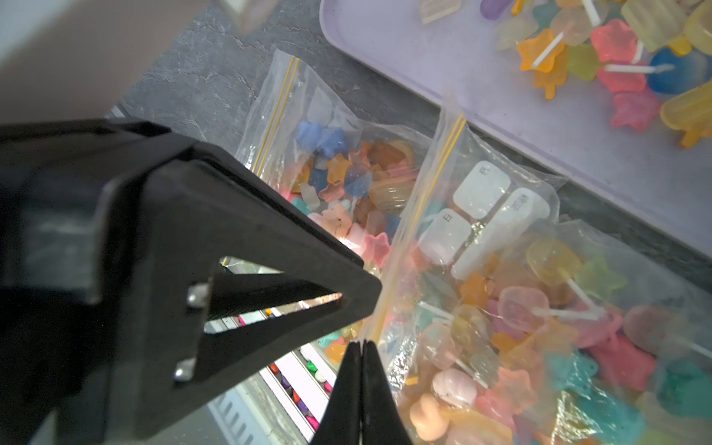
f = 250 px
**Can you confirm the jaws are lined up with the ziploc bag near 342,164 to within 2 cm?**
nope

**would 3 cm of forward travel leave the gripper short of the lilac tray near 634,167**
yep

**what sideways move puts the gripper in line with the lilac tray near 634,167?**
right 14.4 cm

**Looking down the gripper's axis, how far ahead of the tips is the ziploc bag near 342,164?**
11.3 cm

**wrist cam: the lilac tray near 634,167 above or below the jaws' center line, how far**
up 5.1 cm

